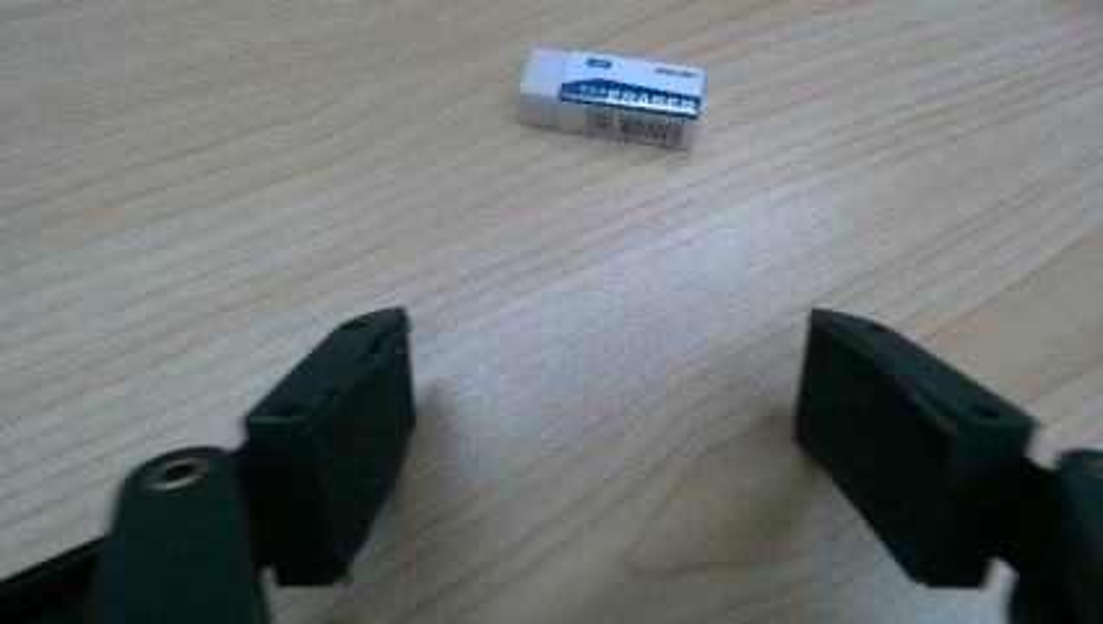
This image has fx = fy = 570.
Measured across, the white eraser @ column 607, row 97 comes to 0.019 m.
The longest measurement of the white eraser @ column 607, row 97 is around 0.042 m.
